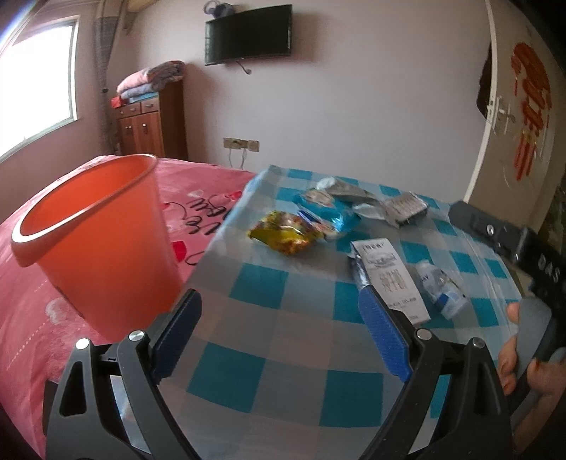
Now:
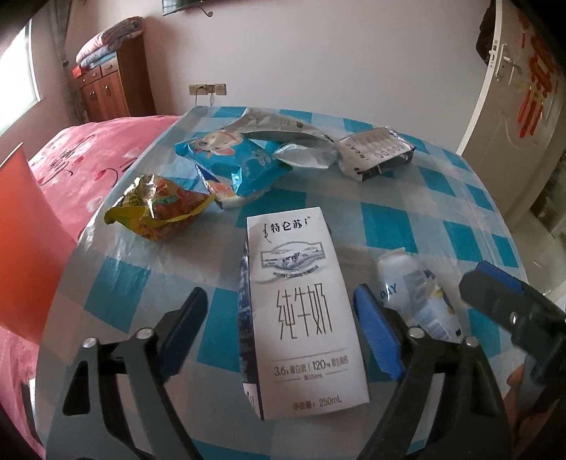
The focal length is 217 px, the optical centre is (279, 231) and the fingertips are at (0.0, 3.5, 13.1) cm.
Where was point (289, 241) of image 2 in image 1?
[377, 253]
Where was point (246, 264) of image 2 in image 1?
[360, 262]
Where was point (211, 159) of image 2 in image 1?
[321, 208]
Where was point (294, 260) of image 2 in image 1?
[382, 260]
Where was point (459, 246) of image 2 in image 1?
[461, 265]
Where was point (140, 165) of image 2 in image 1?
[249, 204]
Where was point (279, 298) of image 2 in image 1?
[380, 275]
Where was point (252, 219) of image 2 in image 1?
[354, 242]
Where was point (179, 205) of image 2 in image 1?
[307, 232]
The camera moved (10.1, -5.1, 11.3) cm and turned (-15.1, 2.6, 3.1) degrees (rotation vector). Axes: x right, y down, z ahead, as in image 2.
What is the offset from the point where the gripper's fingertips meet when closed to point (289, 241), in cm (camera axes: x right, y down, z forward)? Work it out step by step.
In image 1: (377, 253)
Lens distortion: too large to triangulate
Estimated depth ≈ 13.2 cm
Right of the camera = (x − centre x) × depth / focal length = (289 − 279) × 13.2 / 217 = 0.6 cm
Down from the camera = (y − centre y) × depth / focal length = (241 − 231) × 13.2 / 217 = 0.6 cm
From the fingertips = (right, down, depth) − fingertips = (0.6, 0.6, 13.2) − (0.0, 3.5, 13.1) = (0.6, -2.9, 0.1) cm
If I closed now, would that point be between the fingertips? no
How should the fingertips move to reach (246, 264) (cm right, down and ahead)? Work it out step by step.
In image 1: (360, 262)
Lens distortion: small
With the camera's turn undone = (360, 262) rotated by (15.1, -2.6, -3.1) degrees = (349, 200)
Shift in x = 349 − 246 = 103 px
Pixels from centre = 349 − 279 = 70 px
Depth = (focal length × move right − pixels from centre × move ahead) / shift = (217 × 10.1 − 70 × 11.3) / 103 = (2191.7 − 791) / 103 = 1400.7 / 103 = 13.6 cm
Right of the camera = (x − centre x) × depth / focal length = (246 − 279) × 13.6 / 217 = -2.1 cm
Down from the camera = (y − centre y) × depth / focal length = (264 − 231) × 13.6 / 217 = 2.1 cm
From the fingertips = (right, down, depth) − fingertips = (-2.1, 2.1, 13.6) − (0.0, 3.5, 13.1) = (-2.1, -1.4, 0.5) cm
If I closed now, would that point be between the fingertips? maybe
